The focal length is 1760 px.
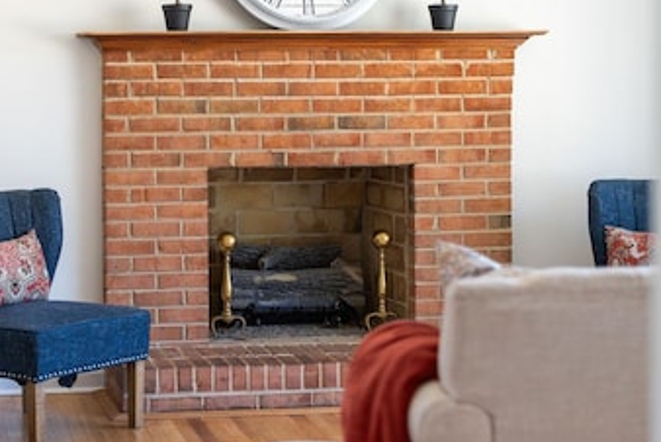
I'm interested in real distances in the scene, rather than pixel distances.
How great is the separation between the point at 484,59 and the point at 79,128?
1736 millimetres

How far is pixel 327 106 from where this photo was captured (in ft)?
24.3

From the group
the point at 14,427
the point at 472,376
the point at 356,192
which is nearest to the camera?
the point at 472,376

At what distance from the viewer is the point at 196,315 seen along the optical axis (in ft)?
24.2

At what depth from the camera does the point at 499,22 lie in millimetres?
7688

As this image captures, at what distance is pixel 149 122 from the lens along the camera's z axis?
7.27 m

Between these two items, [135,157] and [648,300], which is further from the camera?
[135,157]

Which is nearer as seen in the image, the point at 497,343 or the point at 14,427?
the point at 497,343

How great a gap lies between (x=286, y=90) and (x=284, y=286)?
0.90 metres

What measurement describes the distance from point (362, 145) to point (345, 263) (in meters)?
0.74

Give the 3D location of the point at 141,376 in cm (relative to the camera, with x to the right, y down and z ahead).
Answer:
(-72, 59, 670)

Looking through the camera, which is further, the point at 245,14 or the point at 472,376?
the point at 245,14

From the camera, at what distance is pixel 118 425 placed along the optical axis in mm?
6728

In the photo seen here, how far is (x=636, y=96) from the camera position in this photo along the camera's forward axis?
7842mm

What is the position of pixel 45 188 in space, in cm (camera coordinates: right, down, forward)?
(-116, -13, 718)

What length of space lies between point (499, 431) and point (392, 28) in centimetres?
392

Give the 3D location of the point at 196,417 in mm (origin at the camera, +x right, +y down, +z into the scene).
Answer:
(-525, 770, 6888)

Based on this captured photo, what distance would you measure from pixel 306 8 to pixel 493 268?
349cm

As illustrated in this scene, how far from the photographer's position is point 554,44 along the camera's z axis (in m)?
7.76

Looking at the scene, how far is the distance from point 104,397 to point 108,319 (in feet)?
2.98

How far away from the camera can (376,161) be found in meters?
7.48

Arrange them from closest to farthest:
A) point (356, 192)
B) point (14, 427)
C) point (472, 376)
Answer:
point (472, 376) → point (14, 427) → point (356, 192)

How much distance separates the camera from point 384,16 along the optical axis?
24.8 ft
